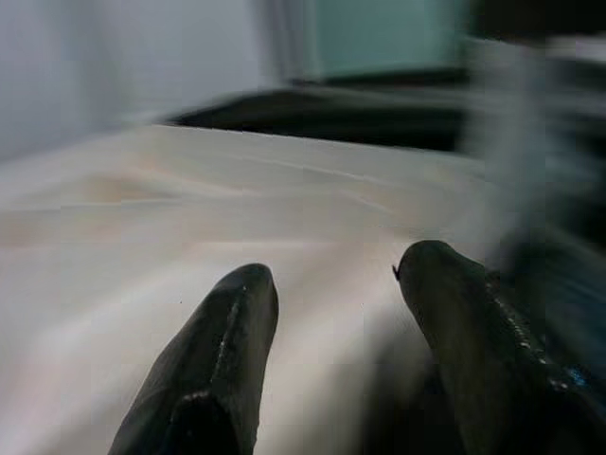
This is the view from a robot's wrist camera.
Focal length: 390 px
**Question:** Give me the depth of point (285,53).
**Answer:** Approx. 0.817 meters.

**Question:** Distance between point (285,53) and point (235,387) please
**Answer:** Approx. 0.856 meters.

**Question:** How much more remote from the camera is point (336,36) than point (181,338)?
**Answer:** Approx. 0.797 meters.

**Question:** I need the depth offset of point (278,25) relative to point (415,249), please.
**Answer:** Approx. 0.703 meters.

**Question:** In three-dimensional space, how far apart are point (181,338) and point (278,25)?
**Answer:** Approx. 0.860 meters.

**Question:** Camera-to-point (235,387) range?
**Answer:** Approx. 0.062 meters.

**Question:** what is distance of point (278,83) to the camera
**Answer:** Approx. 0.820 meters.

